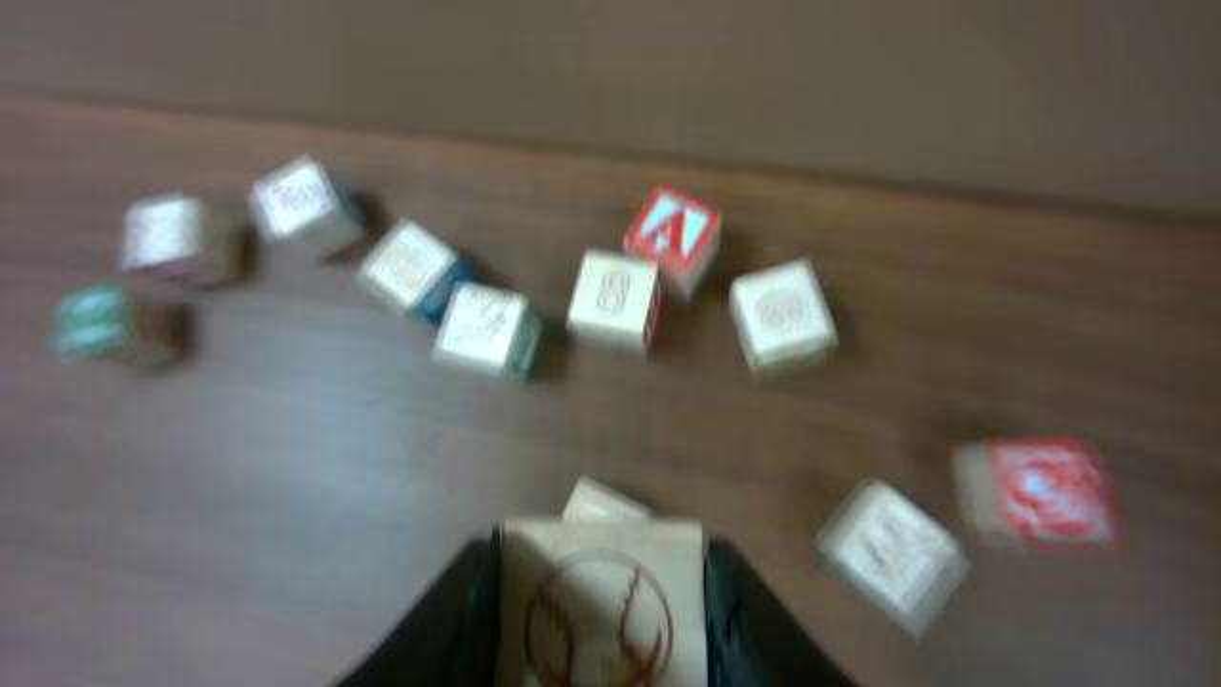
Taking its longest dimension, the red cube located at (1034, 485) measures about 5.5 centimetres.
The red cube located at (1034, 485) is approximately 3.6 centimetres in width.
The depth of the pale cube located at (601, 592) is 8.5 centimetres.
